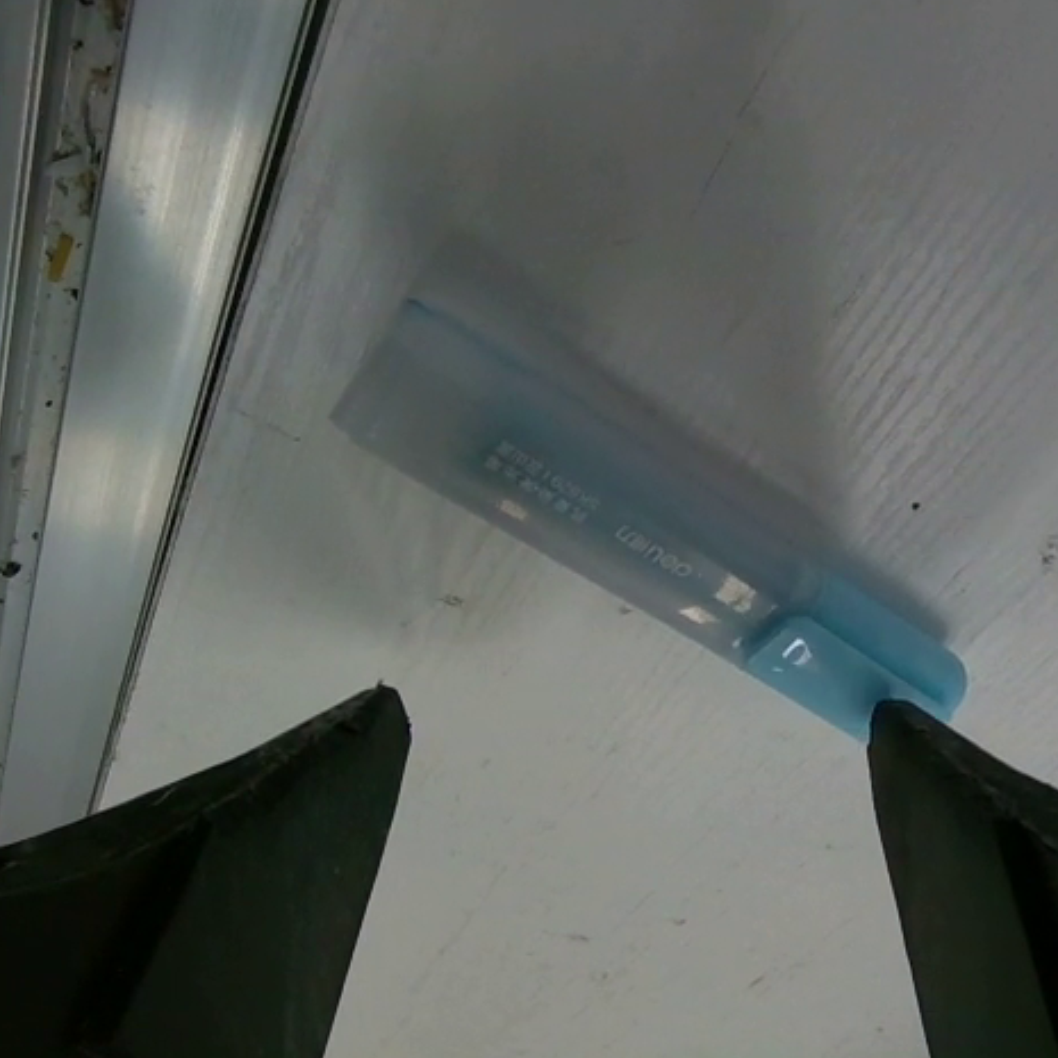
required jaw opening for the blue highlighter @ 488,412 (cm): 2.5
